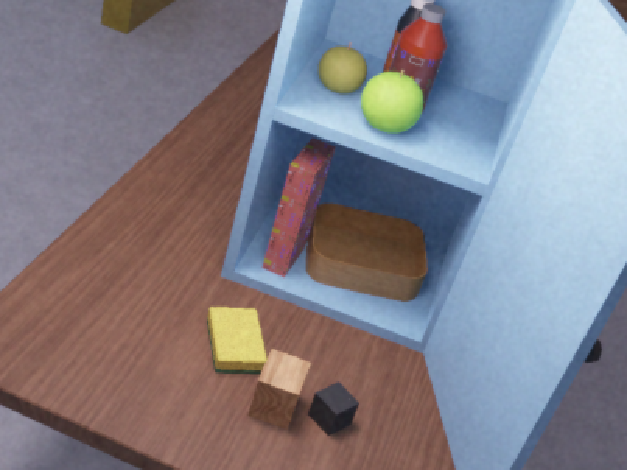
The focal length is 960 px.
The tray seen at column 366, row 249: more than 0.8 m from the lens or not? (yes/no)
yes

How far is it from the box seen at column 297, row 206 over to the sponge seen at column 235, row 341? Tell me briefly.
Roughly 0.21 m.

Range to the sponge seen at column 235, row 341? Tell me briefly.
Roughly 1.25 m from the viewpoint.

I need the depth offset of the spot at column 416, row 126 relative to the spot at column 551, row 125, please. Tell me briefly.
by 0.21 m

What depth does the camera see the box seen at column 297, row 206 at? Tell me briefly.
Roughly 1.32 m.

